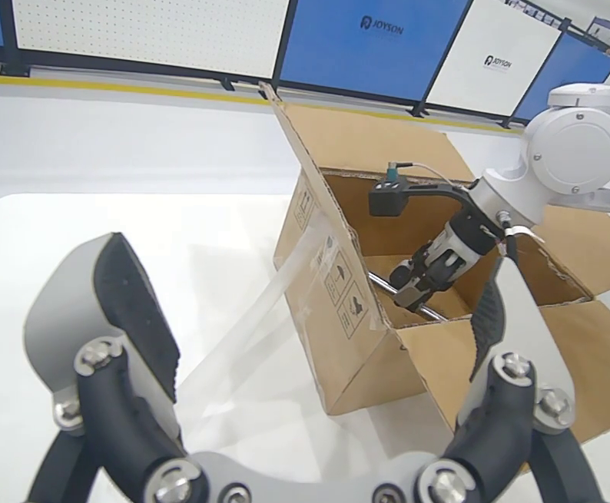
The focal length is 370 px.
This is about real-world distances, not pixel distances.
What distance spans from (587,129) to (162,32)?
7.828ft

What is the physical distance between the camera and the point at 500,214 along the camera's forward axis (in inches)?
13.72

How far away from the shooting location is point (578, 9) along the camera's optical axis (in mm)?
4554

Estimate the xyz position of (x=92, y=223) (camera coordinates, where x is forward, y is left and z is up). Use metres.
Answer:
(0.500, 0.291, 0.039)

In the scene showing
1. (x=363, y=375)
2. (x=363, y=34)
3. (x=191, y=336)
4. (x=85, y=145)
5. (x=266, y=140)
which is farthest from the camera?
(x=363, y=34)

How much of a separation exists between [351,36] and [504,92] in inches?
74.91

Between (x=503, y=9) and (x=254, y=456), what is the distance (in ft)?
12.146

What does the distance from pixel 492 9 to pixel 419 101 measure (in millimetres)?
884

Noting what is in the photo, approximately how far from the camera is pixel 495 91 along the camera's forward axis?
343.7cm

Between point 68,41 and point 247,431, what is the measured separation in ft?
7.866

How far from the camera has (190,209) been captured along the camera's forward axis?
0.578 meters

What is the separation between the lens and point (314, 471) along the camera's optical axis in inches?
13.79

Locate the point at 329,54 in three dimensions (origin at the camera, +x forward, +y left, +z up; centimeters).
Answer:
(256.6, -17.8, 141.1)

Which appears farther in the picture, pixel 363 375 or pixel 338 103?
pixel 338 103

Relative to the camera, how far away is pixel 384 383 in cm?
37.0

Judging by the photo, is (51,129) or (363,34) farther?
(363,34)

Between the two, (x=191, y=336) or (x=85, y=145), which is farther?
(x=85, y=145)

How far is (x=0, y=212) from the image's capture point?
0.466m

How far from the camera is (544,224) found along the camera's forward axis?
1.622ft

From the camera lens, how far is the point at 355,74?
2.751m

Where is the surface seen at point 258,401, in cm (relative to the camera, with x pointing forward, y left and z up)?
(38.7, 4.8, -15.7)

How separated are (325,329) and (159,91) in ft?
7.457

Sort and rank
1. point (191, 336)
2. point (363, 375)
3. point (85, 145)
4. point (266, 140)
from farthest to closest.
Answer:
point (266, 140), point (85, 145), point (191, 336), point (363, 375)
